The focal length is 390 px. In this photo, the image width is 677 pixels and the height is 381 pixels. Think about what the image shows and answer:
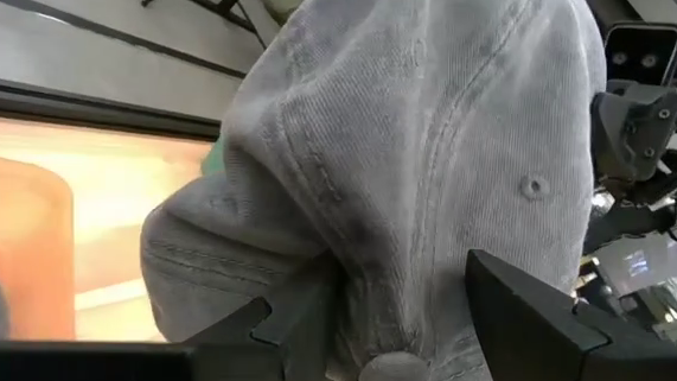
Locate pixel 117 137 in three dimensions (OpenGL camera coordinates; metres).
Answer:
(-0.213, 0.051, -0.381)

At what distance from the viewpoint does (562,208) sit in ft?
0.358

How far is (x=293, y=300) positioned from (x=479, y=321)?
0.044 m

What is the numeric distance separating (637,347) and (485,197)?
58mm

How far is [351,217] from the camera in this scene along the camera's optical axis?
9.0cm

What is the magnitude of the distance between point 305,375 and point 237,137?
0.187 feet

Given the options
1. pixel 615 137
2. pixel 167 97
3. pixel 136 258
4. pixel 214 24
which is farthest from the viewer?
pixel 214 24

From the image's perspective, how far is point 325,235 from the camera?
94 mm

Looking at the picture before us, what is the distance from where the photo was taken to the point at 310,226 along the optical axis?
9.8 cm

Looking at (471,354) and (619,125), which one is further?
(619,125)

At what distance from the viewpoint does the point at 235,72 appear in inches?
105.34

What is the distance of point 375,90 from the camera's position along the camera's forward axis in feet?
0.297

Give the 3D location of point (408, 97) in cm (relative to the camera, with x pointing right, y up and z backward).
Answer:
(1.7, 2.3, -9.4)

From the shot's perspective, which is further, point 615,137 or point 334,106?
point 615,137

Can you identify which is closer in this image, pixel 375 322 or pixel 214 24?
pixel 375 322

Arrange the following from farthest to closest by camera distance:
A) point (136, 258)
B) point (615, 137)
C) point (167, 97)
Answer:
point (167, 97) > point (136, 258) > point (615, 137)

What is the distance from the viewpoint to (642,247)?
120.7 centimetres

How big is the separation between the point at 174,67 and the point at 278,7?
84.09 inches

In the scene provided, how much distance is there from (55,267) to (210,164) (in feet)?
0.723

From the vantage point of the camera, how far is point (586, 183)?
0.112 meters

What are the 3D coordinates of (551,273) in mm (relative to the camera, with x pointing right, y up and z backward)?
(62, -24, -108)

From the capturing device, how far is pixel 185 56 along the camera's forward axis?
228.3 centimetres

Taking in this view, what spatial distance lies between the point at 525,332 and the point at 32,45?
191.8 cm
